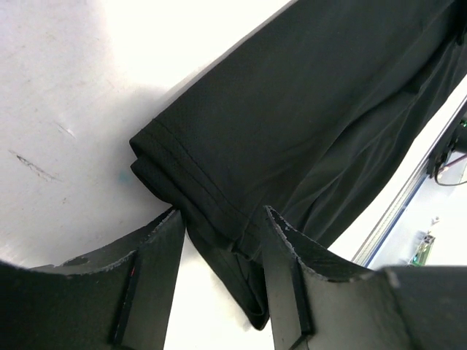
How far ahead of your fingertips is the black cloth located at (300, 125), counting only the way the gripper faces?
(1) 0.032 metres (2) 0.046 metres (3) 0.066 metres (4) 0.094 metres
3
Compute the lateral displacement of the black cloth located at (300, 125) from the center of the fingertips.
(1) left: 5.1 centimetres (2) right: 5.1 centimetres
2
